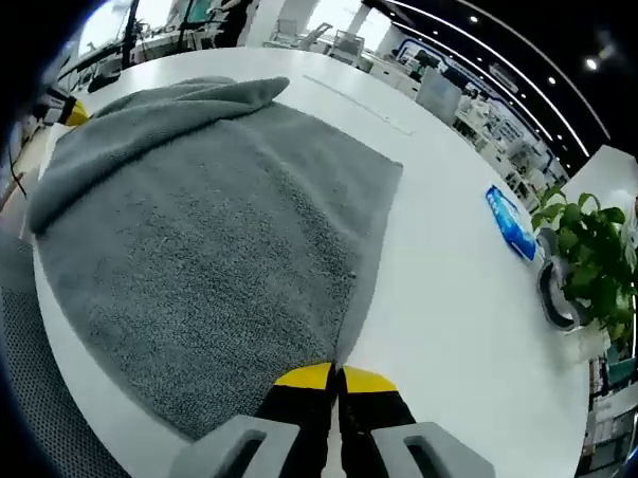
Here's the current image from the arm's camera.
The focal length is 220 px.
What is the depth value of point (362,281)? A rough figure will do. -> 0.14 metres
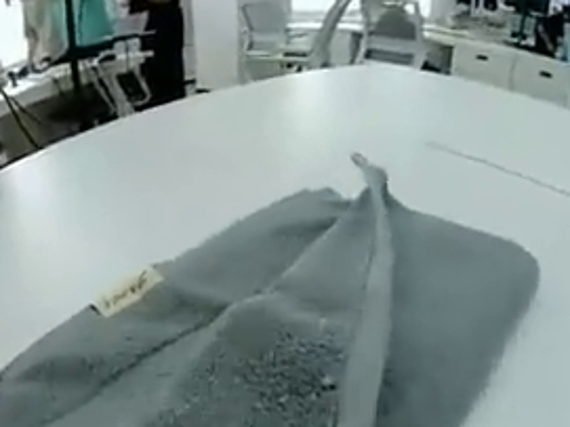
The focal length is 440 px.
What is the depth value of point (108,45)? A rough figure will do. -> 1.63 metres
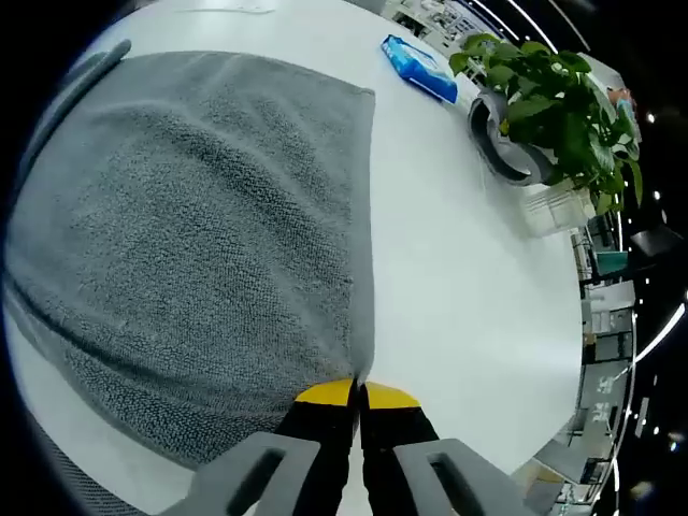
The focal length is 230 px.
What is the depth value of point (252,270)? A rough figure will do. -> 0.10 metres
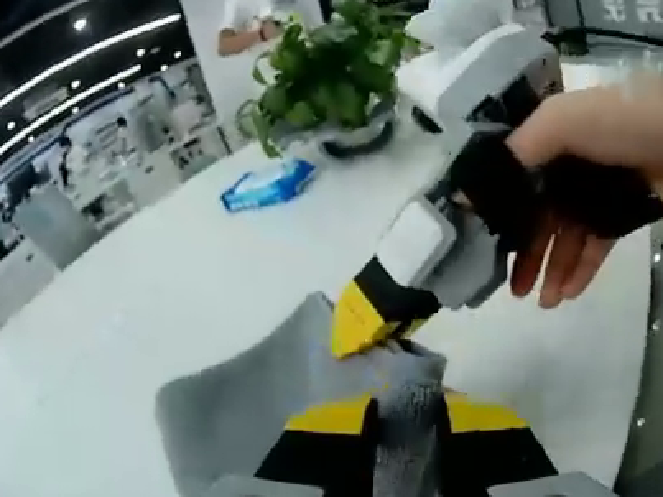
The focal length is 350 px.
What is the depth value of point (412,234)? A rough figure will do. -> 0.13 metres
